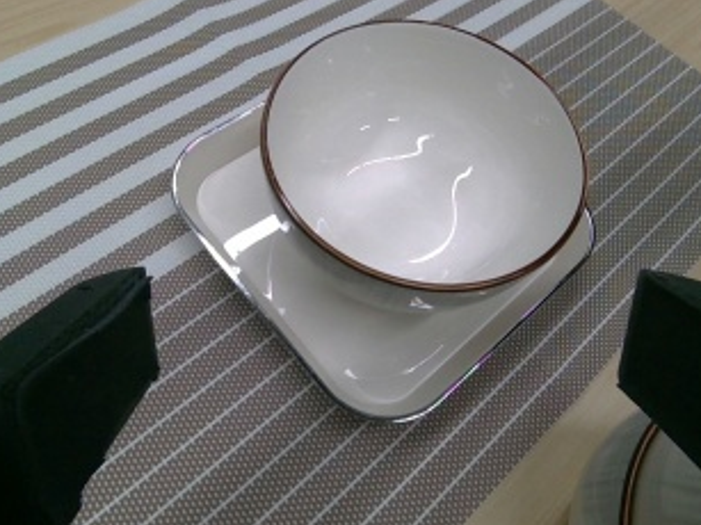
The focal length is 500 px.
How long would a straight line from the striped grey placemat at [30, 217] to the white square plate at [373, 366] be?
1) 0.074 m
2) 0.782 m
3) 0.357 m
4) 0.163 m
4
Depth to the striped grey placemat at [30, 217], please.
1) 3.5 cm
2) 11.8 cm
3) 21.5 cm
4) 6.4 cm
3
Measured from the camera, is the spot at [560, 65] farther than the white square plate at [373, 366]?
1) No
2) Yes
2
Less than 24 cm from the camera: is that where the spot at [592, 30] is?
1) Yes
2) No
2
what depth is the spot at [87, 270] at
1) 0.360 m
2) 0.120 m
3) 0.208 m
3
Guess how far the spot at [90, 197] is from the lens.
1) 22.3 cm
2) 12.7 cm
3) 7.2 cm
1
